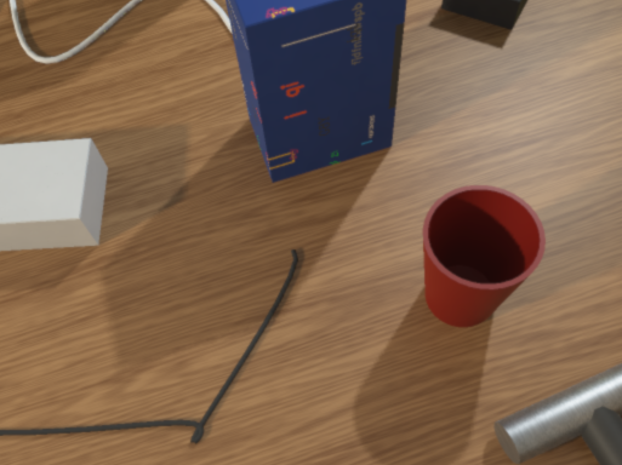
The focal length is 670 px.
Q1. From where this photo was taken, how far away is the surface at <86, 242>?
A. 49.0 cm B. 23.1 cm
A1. A

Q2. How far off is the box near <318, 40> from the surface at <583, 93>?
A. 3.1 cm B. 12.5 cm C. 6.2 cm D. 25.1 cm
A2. D

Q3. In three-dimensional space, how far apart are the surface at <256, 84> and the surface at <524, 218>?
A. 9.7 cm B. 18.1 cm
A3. B

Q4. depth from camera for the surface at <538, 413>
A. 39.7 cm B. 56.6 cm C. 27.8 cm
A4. A

